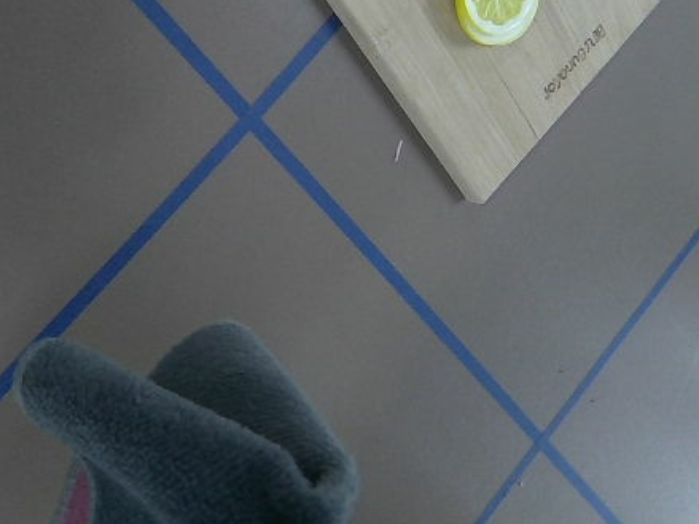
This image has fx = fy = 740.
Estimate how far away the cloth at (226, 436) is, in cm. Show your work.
Actual size ≈ 5.8 cm
Edges: (59, 436), (335, 436)
Apparent size = 335 − 59 = 276 px
Depth = focal length × actual size ÷ apparent size = 740 × 5.8 ÷ 276 = 15.6 cm
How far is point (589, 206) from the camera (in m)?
0.585
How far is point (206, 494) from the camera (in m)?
0.137
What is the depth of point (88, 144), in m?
0.400
